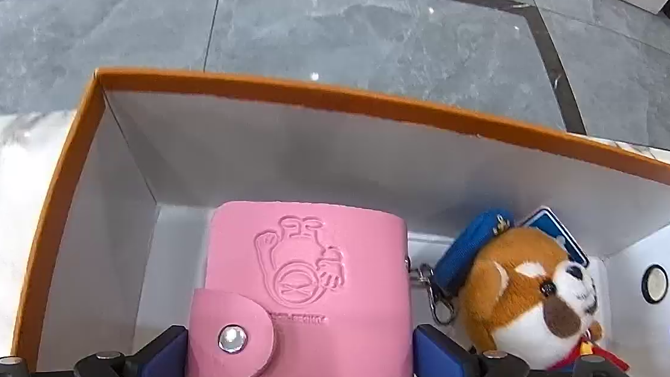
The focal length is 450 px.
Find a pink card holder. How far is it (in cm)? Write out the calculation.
Position in the image: (300, 323)
Edges: (189, 336), (410, 336)
Size in pixels = 410 - 189 = 221 px
Physical size ≈ 6.7 cm
Depth = focal length × physical size / size in pixels = 450 × 6.7 / 221 = 13.6 cm
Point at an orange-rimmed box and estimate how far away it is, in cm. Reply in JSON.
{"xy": [159, 149], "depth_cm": 17.9}
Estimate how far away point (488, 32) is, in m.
0.884
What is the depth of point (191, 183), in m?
0.210
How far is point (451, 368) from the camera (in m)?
0.108
